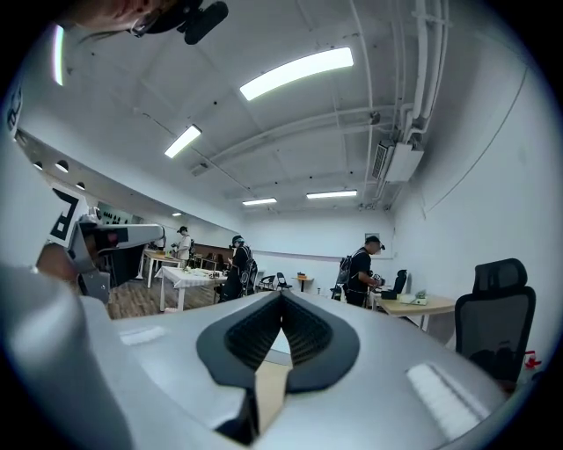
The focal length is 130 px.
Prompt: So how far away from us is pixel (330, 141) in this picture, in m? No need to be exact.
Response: About 2.4 m

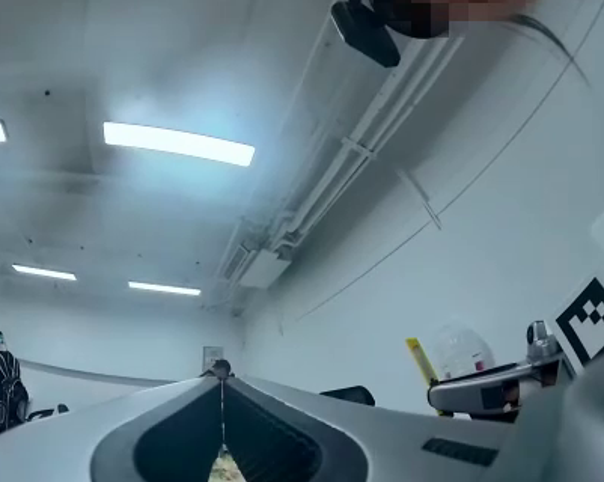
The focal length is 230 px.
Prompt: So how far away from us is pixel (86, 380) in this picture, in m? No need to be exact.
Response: About 2.6 m

